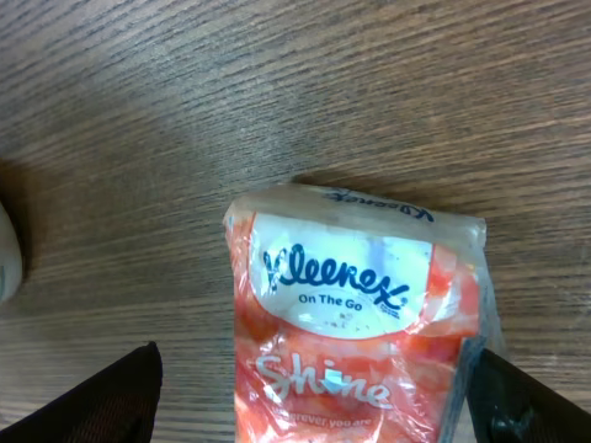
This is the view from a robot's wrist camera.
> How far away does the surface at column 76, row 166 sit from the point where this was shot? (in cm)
approx. 13.8 centimeters
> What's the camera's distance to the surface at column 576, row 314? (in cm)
approx. 8.9 centimeters
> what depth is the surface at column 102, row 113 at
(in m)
approx. 0.126 meters
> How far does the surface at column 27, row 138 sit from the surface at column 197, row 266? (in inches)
approx. 3.0 inches
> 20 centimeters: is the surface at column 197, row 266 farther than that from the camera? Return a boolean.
false
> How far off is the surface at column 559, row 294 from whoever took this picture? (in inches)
approx. 3.5 inches
